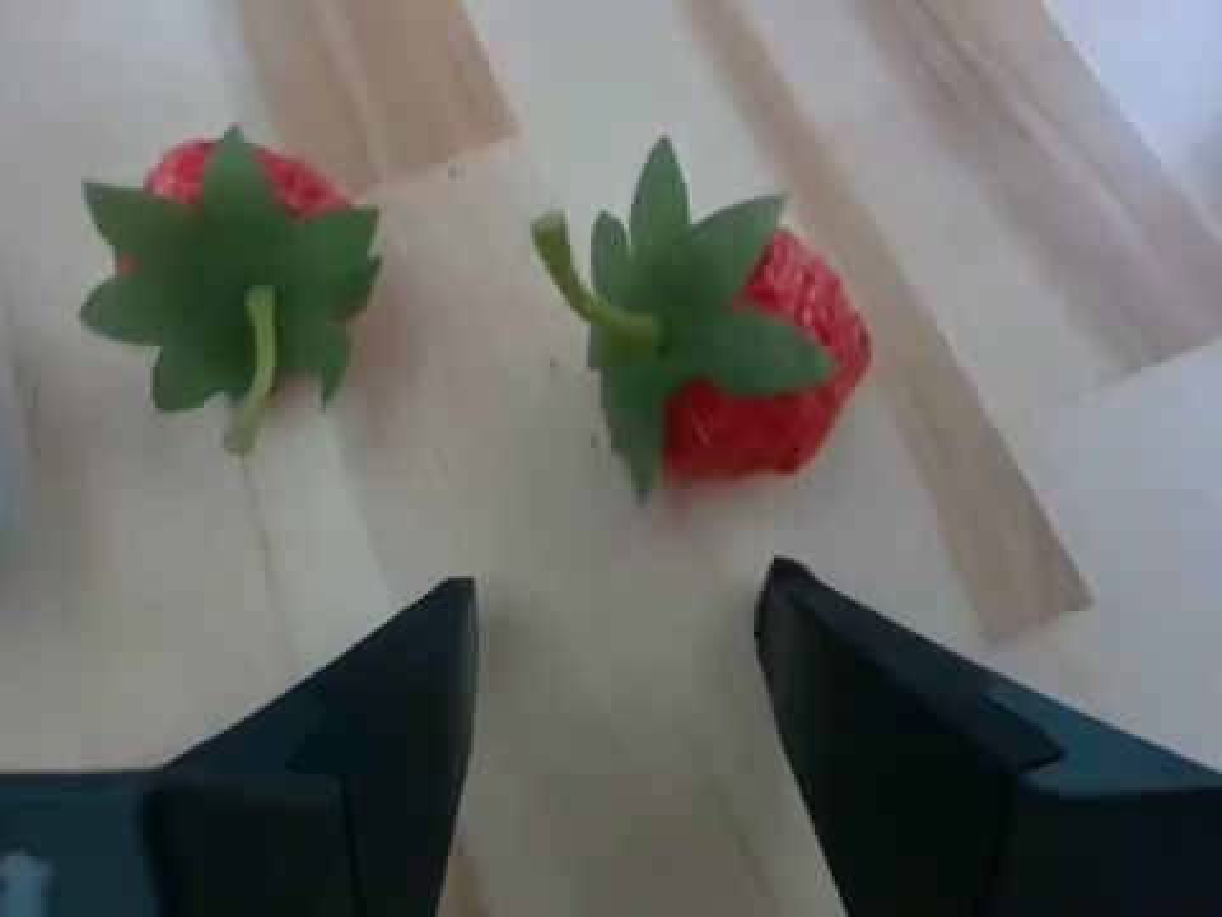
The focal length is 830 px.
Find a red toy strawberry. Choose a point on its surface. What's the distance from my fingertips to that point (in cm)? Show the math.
Where the fingertips would meet: at (614, 611), depth ≈ 11.0 cm
Red toy strawberry: at (243, 281), depth ≈ 10.2 cm
Ahead = object depth - fingertip depth = 10.2 - 11.0 = -0.8 cm
Right of the fingertips ≈ -4.7 cm
Down from the fingertips ≈ -4.2 cm
Total distance = √(ahead² + right² + down²) = √((-0.8)² + (-4.7)² + (-4.2)²) = 6.4 cm
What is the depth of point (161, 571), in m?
0.12
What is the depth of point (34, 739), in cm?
11.3
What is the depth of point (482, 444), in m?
0.12
